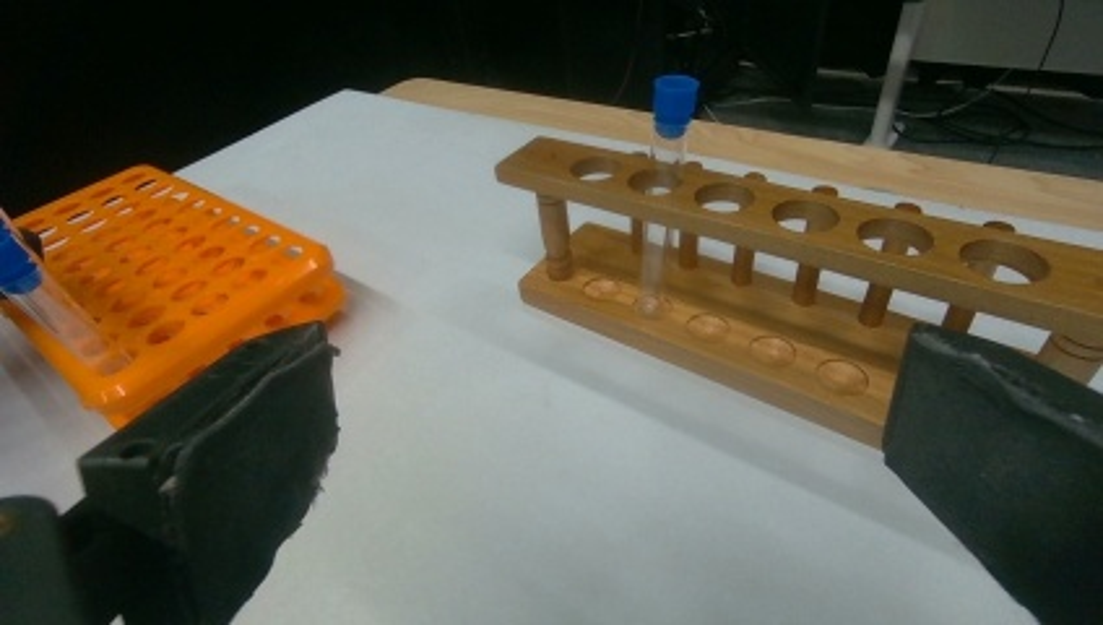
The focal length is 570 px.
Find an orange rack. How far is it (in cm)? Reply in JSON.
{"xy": [188, 274], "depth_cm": 29.8}
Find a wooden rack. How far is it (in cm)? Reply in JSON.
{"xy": [802, 345], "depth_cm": 25.0}
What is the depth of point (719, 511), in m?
0.214
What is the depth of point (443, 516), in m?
0.228
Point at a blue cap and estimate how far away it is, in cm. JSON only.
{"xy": [675, 84], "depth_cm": 21.0}
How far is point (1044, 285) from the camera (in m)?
0.163
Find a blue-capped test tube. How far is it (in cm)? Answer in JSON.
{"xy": [32, 290], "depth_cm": 21.6}
